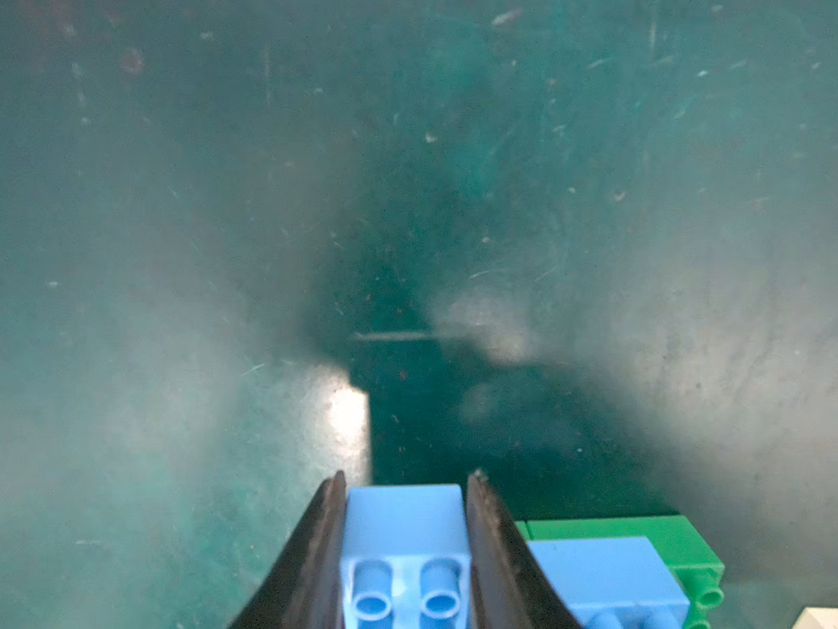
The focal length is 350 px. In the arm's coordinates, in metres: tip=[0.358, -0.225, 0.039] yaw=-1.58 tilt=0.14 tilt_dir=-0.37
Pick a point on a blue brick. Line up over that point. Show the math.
Blue brick: pixel (405, 555)
Where the gripper would land: (410, 505)
Error right in the picture ≈ -0.002 m
Error up in the picture ≈ 0.003 m
Picture right, in the arm's axes = (cos(yaw), sin(yaw)) = (cos(-1.58), sin(-1.58)) = (-0.009, -1.000)
Picture up, in the arm's axes = (-sin(yaw), cos(yaw)) = (1.000, -0.009)
Move = error right × picture right + error up × picture up = -0.002 × (-0.009, -1.000) + 0.003 × (1.000, -0.009) = (0.003, 0.002) m
Goal = tip + move = (0.358, -0.225) + (0.003, 0.002) = (0.361, -0.223) m
Distance to move = √(0.003² + 0.002²) = 0.004 m
Already lined up (within 0.02 m)? 0.004 < 0.02, so yes
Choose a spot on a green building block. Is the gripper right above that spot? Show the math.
Green building block: pixel (691, 560)
Where the gripper would land: (410, 505)
Error right in the picture ≈ 0.099 m
Error up in the picture ≈ -0.040 m
Picture right, in the arm's axes = (cos(yaw), sin(yaw)) = (cos(-1.58), sin(-1.58)) = (-0.009, -1.000)
Picture up, in the arm's axes = (-sin(yaw), cos(yaw)) = (1.000, -0.009)
Move = error right × picture right + error up × picture up = 0.099 × (-0.009, -1.000) + (-0.040) × (1.000, -0.009) = (-0.041, -0.099) m
Goal = tip + move = (0.358, -0.225) + (-0.041, -0.099) = (0.317, -0.324) m
Distance to move = √((-0.041)² + (-0.099)²) = 0.107 m
Lined up (within 0.02 m)? 0.107 ≥ 0.02, so no
